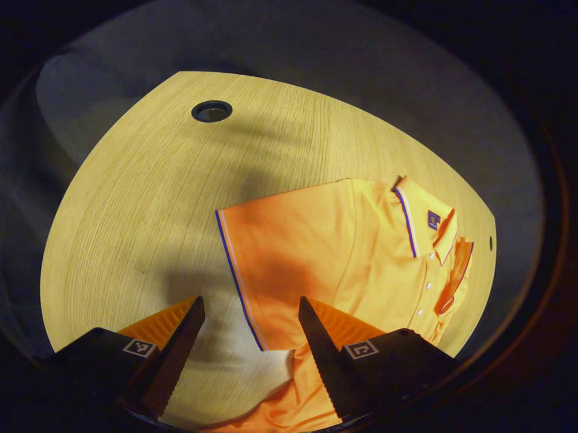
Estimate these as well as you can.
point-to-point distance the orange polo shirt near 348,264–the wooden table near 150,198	8.1 inches
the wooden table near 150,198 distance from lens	5.8 inches
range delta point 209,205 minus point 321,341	2.7 inches
